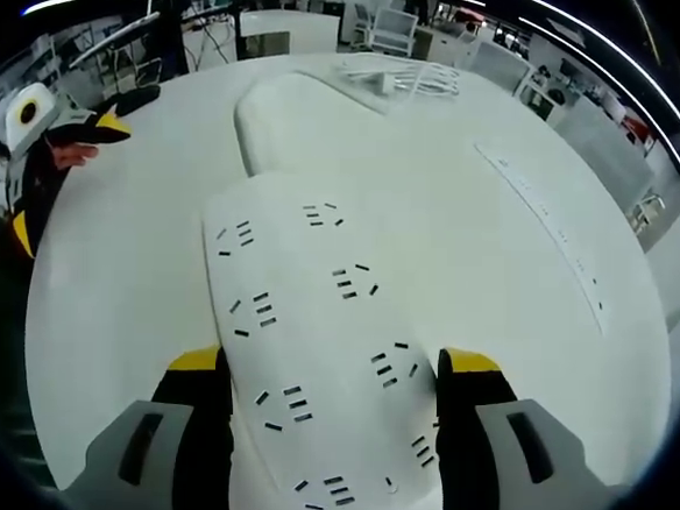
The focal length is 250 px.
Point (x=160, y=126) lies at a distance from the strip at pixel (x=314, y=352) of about 34.7cm.
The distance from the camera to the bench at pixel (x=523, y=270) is 17.4cm.
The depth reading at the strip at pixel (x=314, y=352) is 10.0cm.
